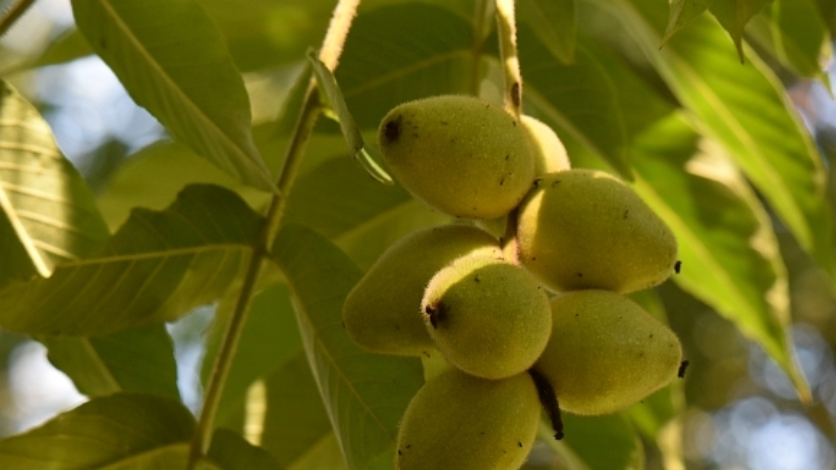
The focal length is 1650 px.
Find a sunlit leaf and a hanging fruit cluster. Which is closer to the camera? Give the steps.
Sunlit leaf: pixel (338, 356), depth ≈ 53.1 cm
Hanging fruit cluster: pixel (508, 294), depth ≈ 45.8 cm
Compare the depths: 45.8 < 53.1
Closer: hanging fruit cluster
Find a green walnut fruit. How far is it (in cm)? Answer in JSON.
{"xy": [592, 234], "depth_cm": 48.5}
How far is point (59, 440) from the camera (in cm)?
52.1
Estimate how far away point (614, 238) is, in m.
0.486
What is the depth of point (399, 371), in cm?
52.8
